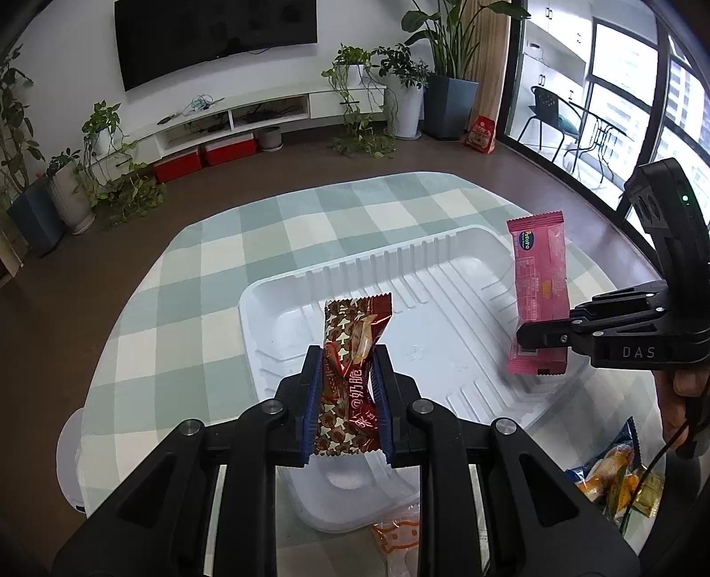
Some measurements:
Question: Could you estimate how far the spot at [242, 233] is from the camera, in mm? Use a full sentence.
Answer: The spot at [242, 233] appears at a camera distance of 314 millimeters.

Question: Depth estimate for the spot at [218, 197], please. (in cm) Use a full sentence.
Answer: From the lens, the spot at [218, 197] is about 130.2 centimeters away.

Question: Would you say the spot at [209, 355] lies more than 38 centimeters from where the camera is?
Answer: nope

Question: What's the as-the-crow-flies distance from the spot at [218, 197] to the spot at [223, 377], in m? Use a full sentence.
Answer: From the spot at [218, 197] to the spot at [223, 377] it is 1.356 meters.

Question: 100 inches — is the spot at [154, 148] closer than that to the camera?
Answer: yep

